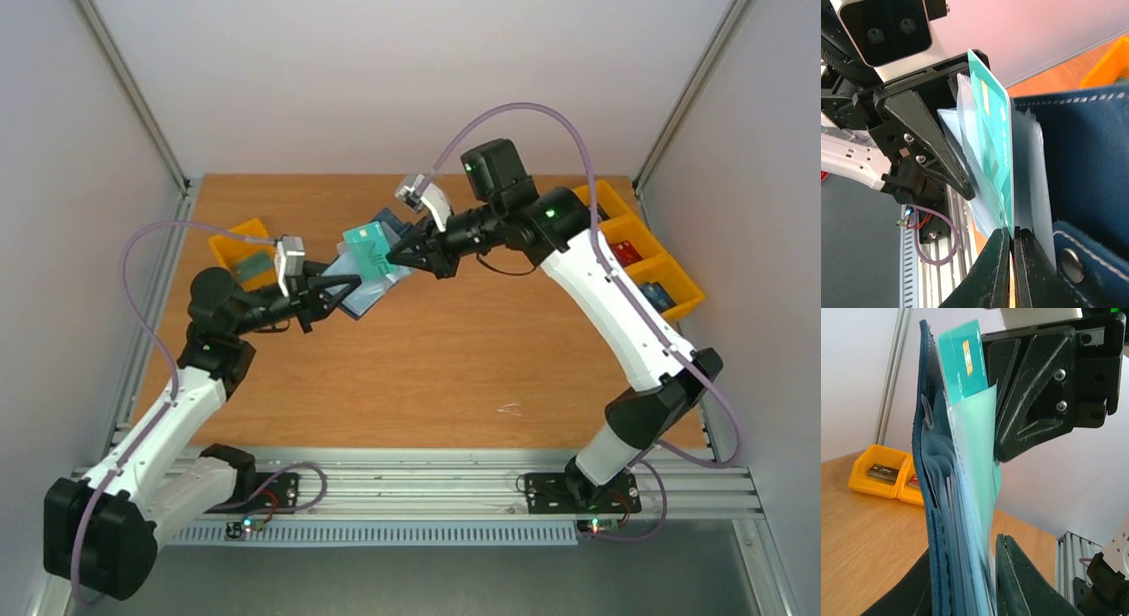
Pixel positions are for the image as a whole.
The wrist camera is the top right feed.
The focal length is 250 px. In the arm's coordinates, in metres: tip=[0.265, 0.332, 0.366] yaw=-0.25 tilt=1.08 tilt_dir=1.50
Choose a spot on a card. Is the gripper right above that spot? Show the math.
Card: at (991, 148)
Spot straight below the gripper: (1012, 241)
Gap right in the image: about -0.003 m
Gap up in the image: about 0.033 m
Image right, in the arm's axes = (cos(yaw), sin(yaw)) = (cos(-0.25), sin(-0.25)) = (0.969, -0.247)
Image up, in the arm's axes = (-sin(yaw), cos(yaw)) = (0.247, 0.969)
Move = gap right * image right + gap up * image up = -0.003 * (0.969, -0.247) + 0.033 * (0.247, 0.969) = (0.005, 0.033) m
Target = tip + move = (0.265, 0.332) + (0.005, 0.033) = (0.270, 0.365) m
Distance to move = sqrt(0.005^2 + 0.033^2) = 0.033 m
Lined up (within 0.02 m)? 0.033 >= 0.02, so no
